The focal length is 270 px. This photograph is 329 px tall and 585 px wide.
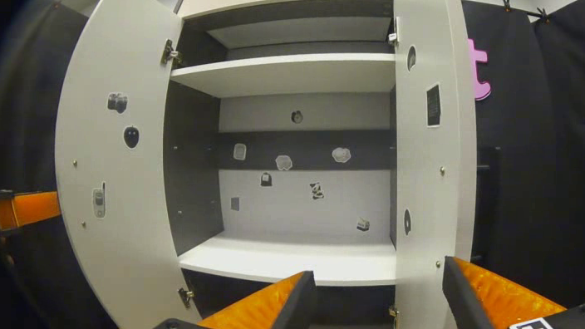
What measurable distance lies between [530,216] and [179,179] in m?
1.199

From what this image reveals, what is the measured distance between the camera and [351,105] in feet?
2.381

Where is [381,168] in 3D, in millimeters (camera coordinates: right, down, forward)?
(248, 13, 711)

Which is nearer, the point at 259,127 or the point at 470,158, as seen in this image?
the point at 470,158

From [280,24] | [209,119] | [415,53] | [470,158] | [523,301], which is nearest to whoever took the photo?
[523,301]

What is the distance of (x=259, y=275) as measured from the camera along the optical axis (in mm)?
498

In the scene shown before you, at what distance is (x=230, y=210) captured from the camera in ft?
2.682

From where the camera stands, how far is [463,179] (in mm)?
165

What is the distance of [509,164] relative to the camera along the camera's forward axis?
74.6cm

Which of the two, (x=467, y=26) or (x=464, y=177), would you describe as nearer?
(x=464, y=177)

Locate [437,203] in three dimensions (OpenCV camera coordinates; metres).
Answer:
(0.130, 0.042, 0.214)

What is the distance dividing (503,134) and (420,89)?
796 millimetres

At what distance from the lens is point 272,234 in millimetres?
783

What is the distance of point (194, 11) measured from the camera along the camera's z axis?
0.492 m

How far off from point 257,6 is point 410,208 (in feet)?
1.761

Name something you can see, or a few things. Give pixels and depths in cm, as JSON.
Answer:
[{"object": "back panel", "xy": [303, 184], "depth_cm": 76.3}]

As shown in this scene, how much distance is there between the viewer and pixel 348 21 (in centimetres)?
55.4

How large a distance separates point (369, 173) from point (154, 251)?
0.596 meters
